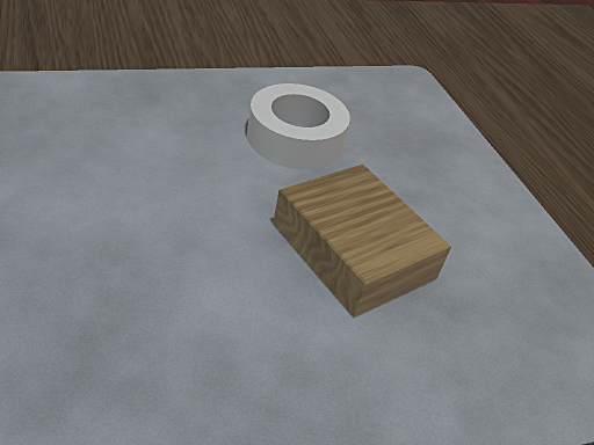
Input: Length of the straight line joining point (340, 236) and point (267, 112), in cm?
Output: Roughly 10 cm.
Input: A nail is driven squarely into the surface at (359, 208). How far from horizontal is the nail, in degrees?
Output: Roughly 90°.
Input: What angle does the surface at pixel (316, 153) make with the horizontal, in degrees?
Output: Roughly 90°.
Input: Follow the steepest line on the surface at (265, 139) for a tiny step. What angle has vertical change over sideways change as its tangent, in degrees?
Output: Roughly 90°.
